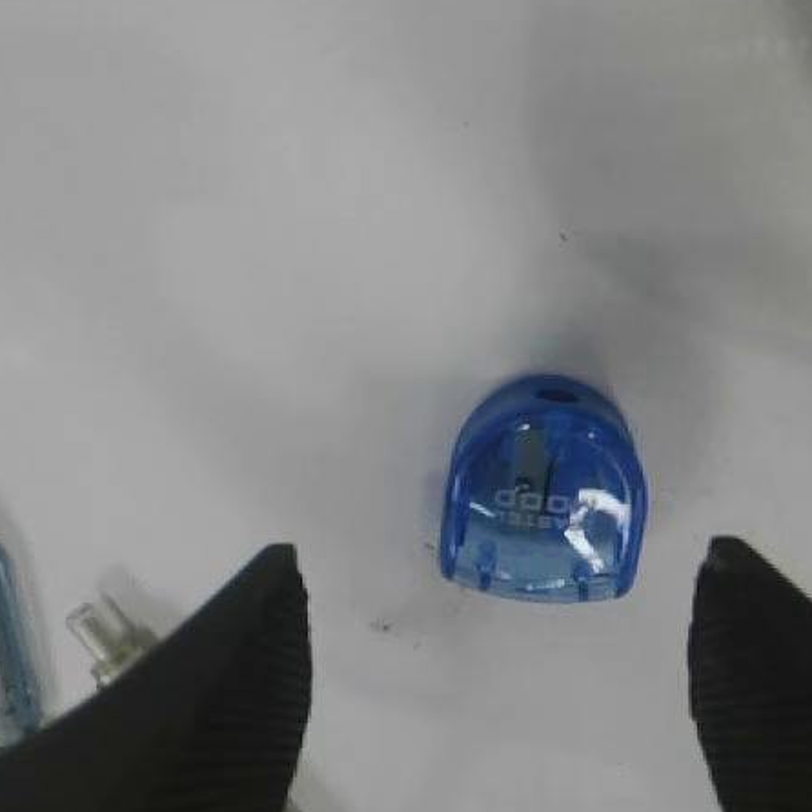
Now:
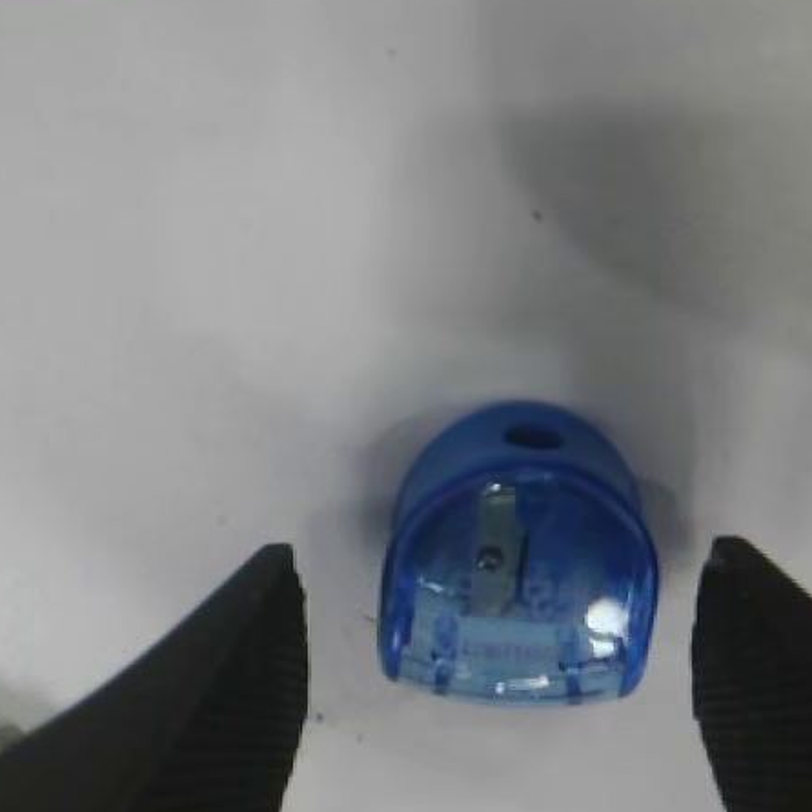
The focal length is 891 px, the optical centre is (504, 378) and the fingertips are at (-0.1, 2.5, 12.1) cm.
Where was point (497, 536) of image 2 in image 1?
[529, 466]
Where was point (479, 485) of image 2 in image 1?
[515, 425]
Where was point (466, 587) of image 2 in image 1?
[506, 501]
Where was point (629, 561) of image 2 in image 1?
[626, 489]
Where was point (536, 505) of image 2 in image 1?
[558, 439]
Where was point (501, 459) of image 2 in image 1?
[532, 407]
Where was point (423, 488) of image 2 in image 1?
[476, 430]
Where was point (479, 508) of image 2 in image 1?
[515, 443]
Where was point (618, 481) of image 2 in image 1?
[620, 428]
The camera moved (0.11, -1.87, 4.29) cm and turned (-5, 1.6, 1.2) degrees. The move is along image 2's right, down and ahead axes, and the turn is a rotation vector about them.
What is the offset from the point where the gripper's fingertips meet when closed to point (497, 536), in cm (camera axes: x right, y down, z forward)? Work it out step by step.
Match in image 1: (529, 466)
Lens distortion: small
Without the rotation = (529, 466) rotated by (5, -1.6, -1.2) degrees = (505, 388)
Shift in y = 388 - 536 = -148 px
Pixels from centre = 388 - 378 = 10 px
Depth = (focal length * move down - pixels from centre * move ahead) / shift = (891 * (-1.87) - 10 * 4.29) / (-148) = (-1666.17 - 42.9) / (-148) = -1709.07 / (-148) = 11.5 cm
Right of the camera = (x - centre x) * depth / focal length = (497 - 504) * 11.5 / 891 = -0.1 cm
Down from the camera = (y - centre y) * depth / focal length = (536 - 378) * 11.5 / 891 = 2.0 cm
From the fingertips = (right, down, depth) - fingertips = (-0.1, 2.0, 11.5) - (-0.1, 2.5, 12.1) = (0.0, -0.5, -0.6) cm
Would the fingertips close on that exact spot? yes
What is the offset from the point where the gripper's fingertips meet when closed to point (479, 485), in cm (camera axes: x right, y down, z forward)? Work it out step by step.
Match in image 1: (515, 425)
Lens distortion: small
Without the rotation = (515, 425) rotated by (5, -1.6, -1.2) degrees = (490, 347)
Shift in y = 347 - 485 = -138 px
Pixels from centre = 347 - 378 = -31 px
Depth = (focal length * move down - pixels from centre * move ahead) / shift = (891 * (-1.87) - (-31) * 4.29) / (-138) = (-1666.17 - (-132.99)) / (-138) = -1533.18 / (-138) = 11.1 cm
Right of the camera = (x - centre x) * depth / focal length = (479 - 504) * 11.1 / 891 = -0.3 cm
Down from the camera = (y - centre y) * depth / focal length = (485 - 378) * 11.1 / 891 = 1.3 cm
From the fingertips = (right, down, depth) - fingertips = (-0.3, 1.3, 11.1) - (-0.1, 2.5, 12.1) = (-0.2, -1.2, -1.0) cm
Would the fingertips close on that exact spot? maybe
